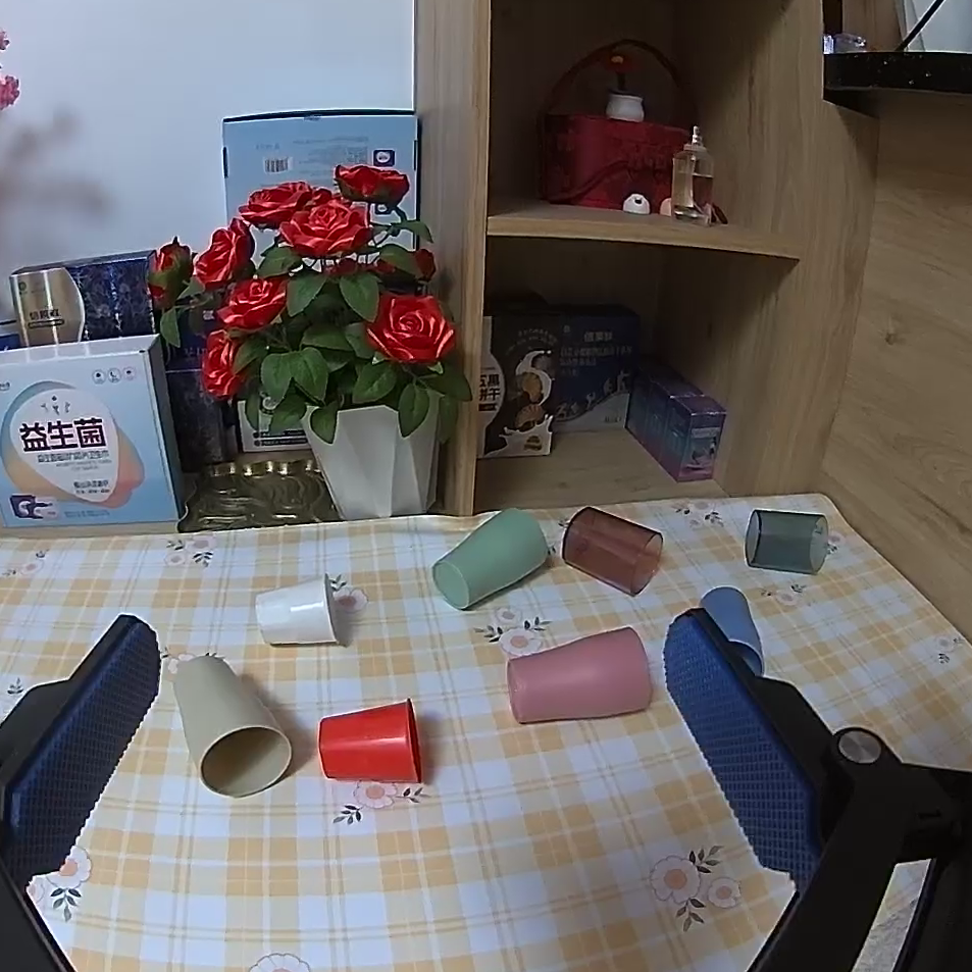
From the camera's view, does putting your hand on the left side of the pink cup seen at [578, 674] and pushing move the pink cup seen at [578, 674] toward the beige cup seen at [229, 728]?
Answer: no
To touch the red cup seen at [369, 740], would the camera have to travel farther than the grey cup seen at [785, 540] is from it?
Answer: no
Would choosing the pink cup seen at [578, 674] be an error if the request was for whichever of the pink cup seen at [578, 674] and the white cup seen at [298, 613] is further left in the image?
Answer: yes
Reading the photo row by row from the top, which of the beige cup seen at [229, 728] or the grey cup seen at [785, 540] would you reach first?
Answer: the grey cup
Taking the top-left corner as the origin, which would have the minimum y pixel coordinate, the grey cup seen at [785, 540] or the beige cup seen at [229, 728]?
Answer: the grey cup
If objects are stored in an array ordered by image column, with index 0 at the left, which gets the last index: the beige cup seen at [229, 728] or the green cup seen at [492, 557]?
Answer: the green cup
